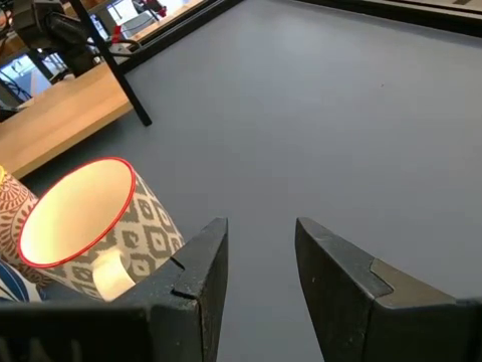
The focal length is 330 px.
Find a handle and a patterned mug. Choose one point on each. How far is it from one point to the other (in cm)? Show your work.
Handle: pixel (113, 282), depth ≈ 17.8 cm
Patterned mug: pixel (104, 197), depth ≈ 22.0 cm
Difference across the image ≈ 5.0 cm
Depth difference = 22.0 - 17.8 = 4.2 cm
Distance = sqrt(difference across the image^2 + depth difference^2) = sqrt(5.0^2 + 4.2^2) = 6.5 cm
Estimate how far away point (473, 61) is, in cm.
32.6
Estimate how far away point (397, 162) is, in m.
0.28
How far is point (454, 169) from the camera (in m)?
0.26
